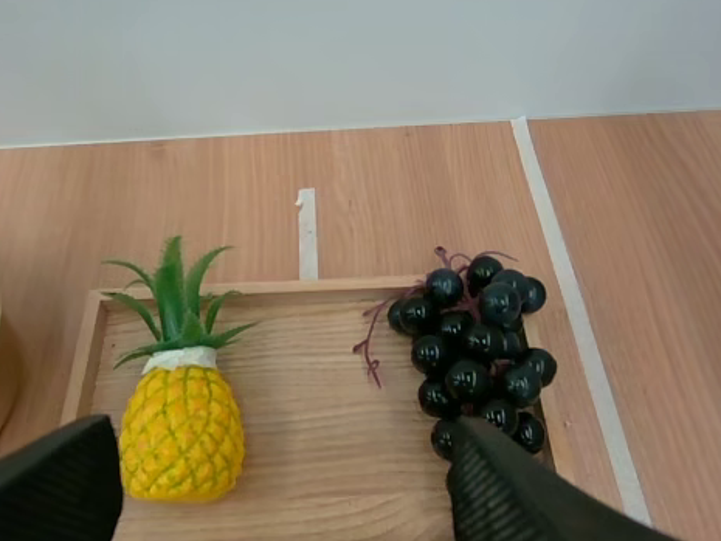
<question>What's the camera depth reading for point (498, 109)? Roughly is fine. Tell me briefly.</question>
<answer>It's 46 cm away.</answer>
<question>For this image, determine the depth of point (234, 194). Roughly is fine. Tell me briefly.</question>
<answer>The depth is 43 cm.</answer>
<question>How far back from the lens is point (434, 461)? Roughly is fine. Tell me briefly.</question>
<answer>The camera is 32 cm from point (434, 461).</answer>
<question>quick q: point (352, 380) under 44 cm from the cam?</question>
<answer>Yep</answer>
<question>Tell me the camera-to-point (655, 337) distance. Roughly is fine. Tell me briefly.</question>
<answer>Point (655, 337) sits about 36 cm away.</answer>
